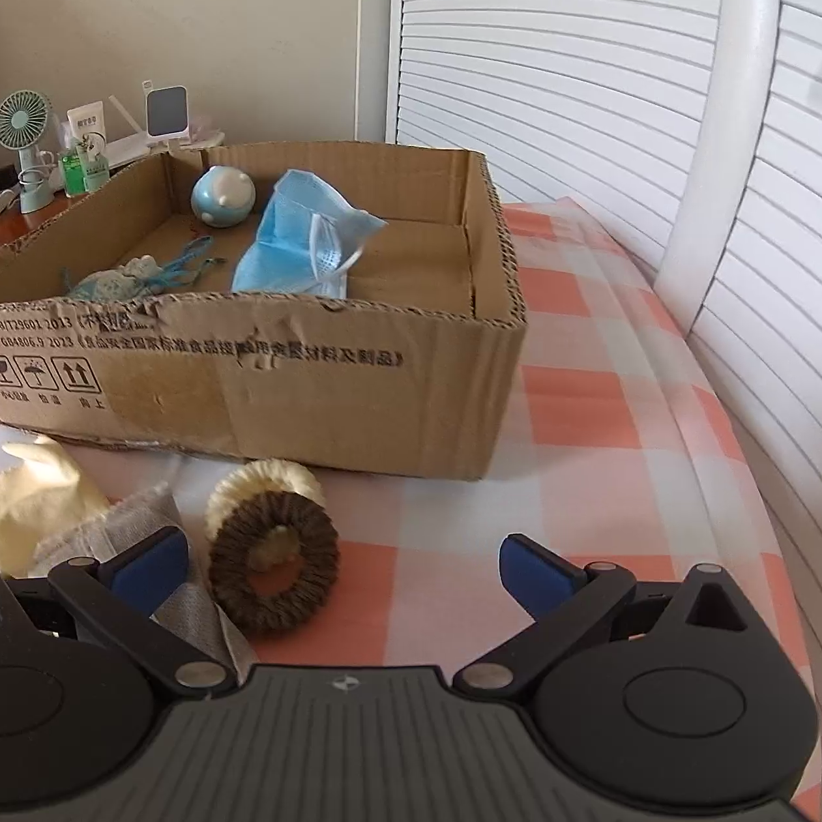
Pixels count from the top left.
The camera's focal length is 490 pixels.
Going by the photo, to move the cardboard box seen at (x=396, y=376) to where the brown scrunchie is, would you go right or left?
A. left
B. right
A.
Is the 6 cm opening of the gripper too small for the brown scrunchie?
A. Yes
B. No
B.
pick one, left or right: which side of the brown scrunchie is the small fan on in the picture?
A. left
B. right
A.
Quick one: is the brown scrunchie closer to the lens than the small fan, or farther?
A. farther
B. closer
B.
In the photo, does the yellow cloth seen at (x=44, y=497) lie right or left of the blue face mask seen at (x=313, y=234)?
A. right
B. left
B.
